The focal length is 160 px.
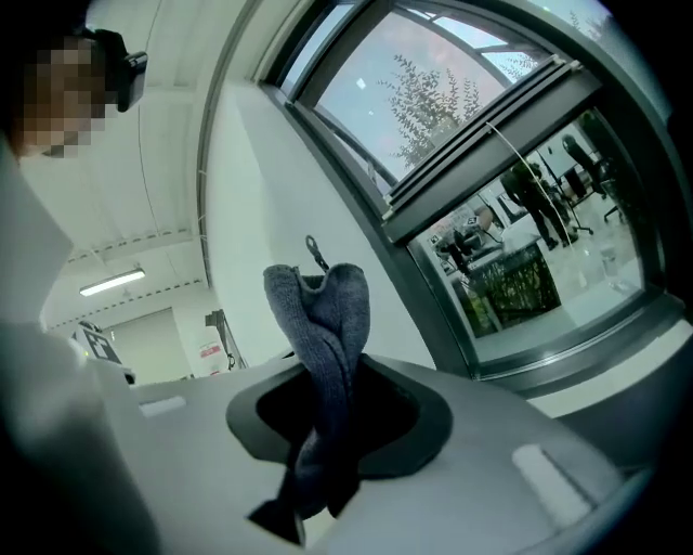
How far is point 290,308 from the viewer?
0.270 ft

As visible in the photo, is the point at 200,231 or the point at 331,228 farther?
the point at 200,231

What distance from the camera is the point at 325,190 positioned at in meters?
0.456

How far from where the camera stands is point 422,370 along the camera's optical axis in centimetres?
7.1

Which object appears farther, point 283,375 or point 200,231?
point 200,231

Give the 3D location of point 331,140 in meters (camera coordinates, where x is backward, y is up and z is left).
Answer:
(-0.501, 0.485, 0.039)

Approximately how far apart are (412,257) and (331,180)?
0.358 metres

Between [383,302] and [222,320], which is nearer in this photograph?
[383,302]

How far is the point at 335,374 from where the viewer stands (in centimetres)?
8.0

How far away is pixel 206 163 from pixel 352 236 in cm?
197.1

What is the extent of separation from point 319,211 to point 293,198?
0.072 meters

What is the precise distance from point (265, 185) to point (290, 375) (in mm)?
388

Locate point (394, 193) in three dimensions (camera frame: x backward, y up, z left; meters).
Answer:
(-0.415, 0.220, -0.144)

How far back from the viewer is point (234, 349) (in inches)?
94.62

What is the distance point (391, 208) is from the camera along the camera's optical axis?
425 millimetres

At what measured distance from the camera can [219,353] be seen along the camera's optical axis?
48.27 inches

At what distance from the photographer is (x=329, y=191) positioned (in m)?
0.467

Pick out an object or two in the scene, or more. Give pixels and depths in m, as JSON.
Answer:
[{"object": "grey cloth", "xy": [324, 325], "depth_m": 0.088}]
